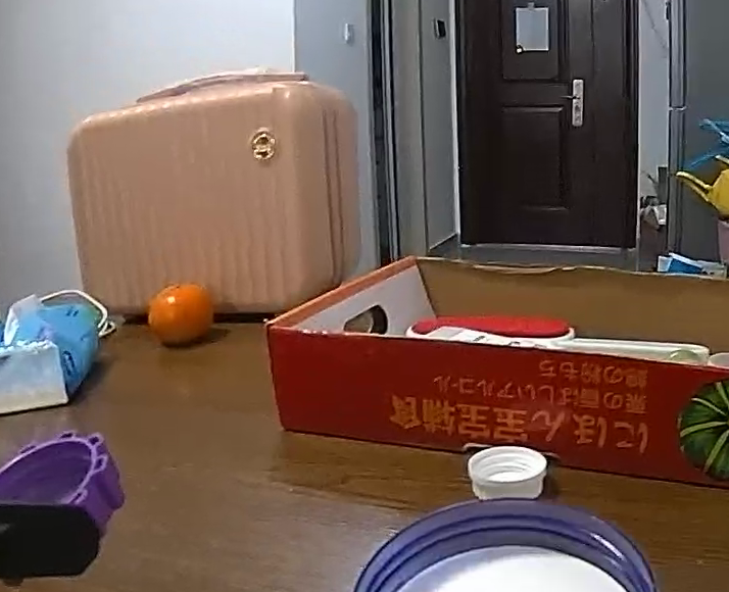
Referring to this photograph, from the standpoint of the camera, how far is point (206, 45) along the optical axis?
2997 millimetres

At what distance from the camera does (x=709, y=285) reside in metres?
0.54

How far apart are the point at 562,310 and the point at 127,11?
3056 millimetres

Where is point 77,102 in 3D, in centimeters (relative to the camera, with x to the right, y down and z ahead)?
(-134.5, -92.8, 328.2)

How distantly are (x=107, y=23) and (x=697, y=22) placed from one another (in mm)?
2481

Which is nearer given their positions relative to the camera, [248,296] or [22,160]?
[248,296]

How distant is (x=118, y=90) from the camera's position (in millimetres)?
3189

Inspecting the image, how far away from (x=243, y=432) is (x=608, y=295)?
300 mm

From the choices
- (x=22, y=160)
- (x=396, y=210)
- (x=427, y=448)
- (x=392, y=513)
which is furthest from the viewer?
(x=396, y=210)

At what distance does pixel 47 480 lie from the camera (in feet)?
0.71

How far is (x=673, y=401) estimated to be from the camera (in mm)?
361

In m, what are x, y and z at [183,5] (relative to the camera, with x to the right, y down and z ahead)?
(-0.794, -1.237, 2.994)

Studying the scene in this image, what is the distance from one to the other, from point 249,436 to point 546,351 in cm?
20.8

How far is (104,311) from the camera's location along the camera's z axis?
0.80 m

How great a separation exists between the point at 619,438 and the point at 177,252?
52.3 centimetres

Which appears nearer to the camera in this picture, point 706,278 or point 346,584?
point 346,584

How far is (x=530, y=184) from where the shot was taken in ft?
15.87

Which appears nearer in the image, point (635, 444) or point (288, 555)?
point (288, 555)

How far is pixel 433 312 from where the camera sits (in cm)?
66.0

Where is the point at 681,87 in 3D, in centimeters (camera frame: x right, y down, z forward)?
(123.3, -89.3, 282.3)

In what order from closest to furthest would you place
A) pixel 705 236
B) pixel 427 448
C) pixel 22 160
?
pixel 427 448, pixel 705 236, pixel 22 160

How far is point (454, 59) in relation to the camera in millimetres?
4794

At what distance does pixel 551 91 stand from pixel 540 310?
172.39 inches
